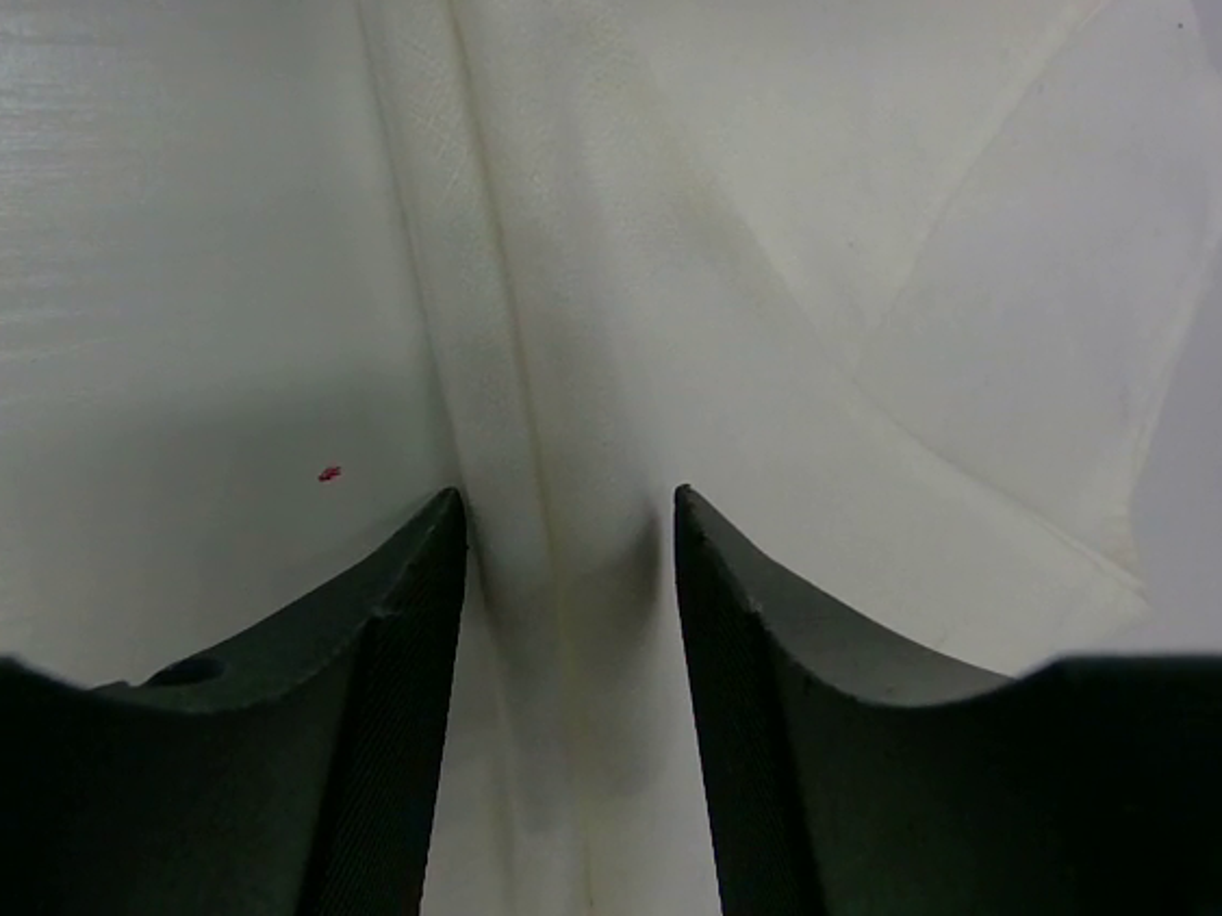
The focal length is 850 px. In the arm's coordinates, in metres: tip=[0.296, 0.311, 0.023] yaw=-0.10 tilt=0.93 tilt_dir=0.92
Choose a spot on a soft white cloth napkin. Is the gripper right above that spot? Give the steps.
Soft white cloth napkin: pixel (819, 209)
Spot straight below the gripper: (533, 504)
Offset right in the image ≈ 0.078 m
Offset up in the image ≈ 0.058 m
Image right, in the arm's axes = (cos(yaw), sin(yaw)) = (cos(-0.10), sin(-0.10)) = (0.995, -0.100)
Image up, in the arm's axes = (-sin(yaw), cos(yaw)) = (0.100, 0.995)
Move = offset right × image right + offset up × image up = 0.078 × (0.995, -0.100) + 0.058 × (0.100, 0.995) = (0.083, 0.050) m
Target = tip + move = (0.296, 0.311) + (0.083, 0.050) = (0.379, 0.361) m
Length of the move = √(0.083² + 0.050²) = 0.097 m
Lined up (within 0.02 m)? 0.097 ≥ 0.02, so no
